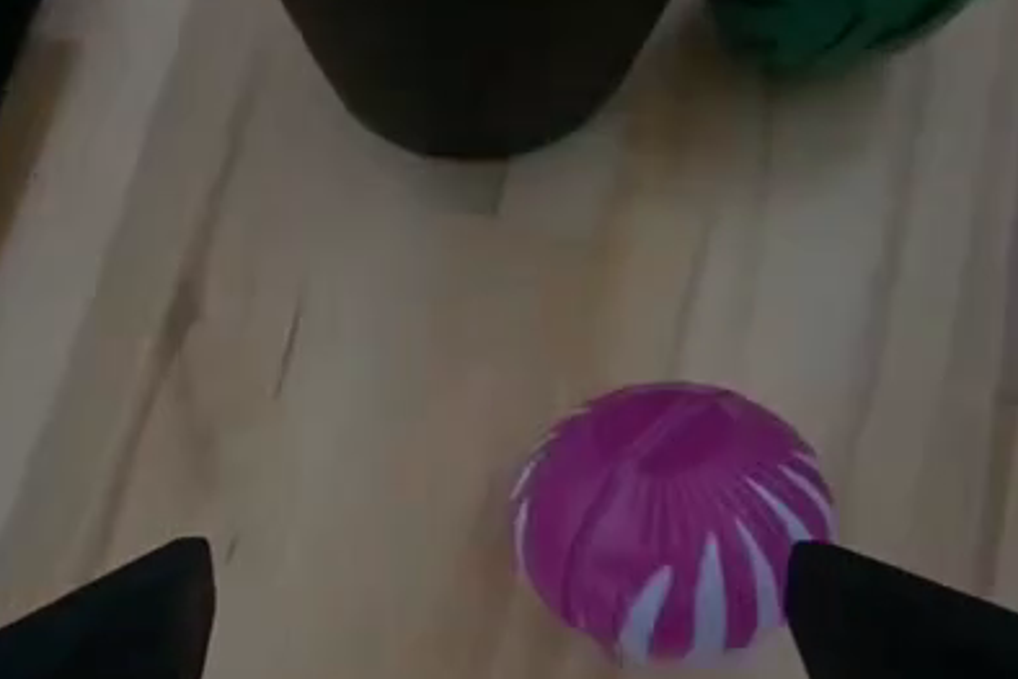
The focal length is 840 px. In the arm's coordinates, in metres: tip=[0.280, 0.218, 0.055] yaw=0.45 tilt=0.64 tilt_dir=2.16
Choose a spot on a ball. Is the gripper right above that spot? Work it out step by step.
Ball: pixel (673, 520)
Spot straight below the gripper: (516, 622)
Gap right in the picture ≈ 0.026 m
Gap up in the picture ≈ 0.013 m
Picture right, in the arm's axes = (cos(yaw), sin(yaw)) = (cos(0.45), sin(0.45)) = (0.900, 0.435)
Picture up, in the arm's axes = (-sin(yaw), cos(yaw)) = (-0.435, 0.900)
Move = gap right * picture right + gap up * picture up = 0.026 * (0.900, 0.435) + 0.013 * (-0.435, 0.900) = (0.018, 0.023) m
Target = tip + move = (0.280, 0.218) + (0.018, 0.023) = (0.298, 0.241) m
Length of the move = sqrt(0.018^2 + 0.023^2) = 0.029 m
Lined up (within 0.02 m)? 0.029 >= 0.02, so no
